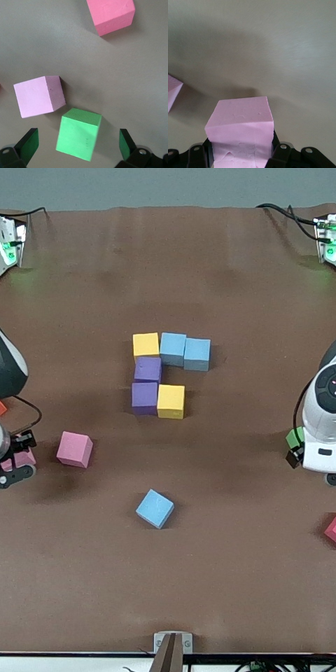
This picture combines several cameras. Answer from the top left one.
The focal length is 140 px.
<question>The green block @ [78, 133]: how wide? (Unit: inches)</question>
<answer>2.4 inches</answer>
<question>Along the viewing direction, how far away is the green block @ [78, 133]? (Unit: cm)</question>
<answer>21.9 centimeters</answer>
